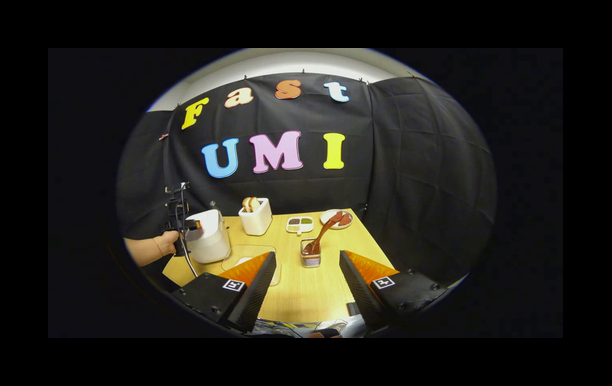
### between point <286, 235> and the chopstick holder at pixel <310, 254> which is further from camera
Point <286, 235>.

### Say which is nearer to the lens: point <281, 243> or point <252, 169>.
Point <281, 243>.

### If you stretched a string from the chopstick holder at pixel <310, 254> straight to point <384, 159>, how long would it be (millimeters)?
905mm.

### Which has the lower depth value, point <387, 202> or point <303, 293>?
Point <303, 293>.

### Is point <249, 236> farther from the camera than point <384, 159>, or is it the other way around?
Point <384, 159>.

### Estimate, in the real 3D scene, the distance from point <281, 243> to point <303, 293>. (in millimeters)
312mm.

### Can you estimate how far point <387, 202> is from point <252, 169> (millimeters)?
1042mm.

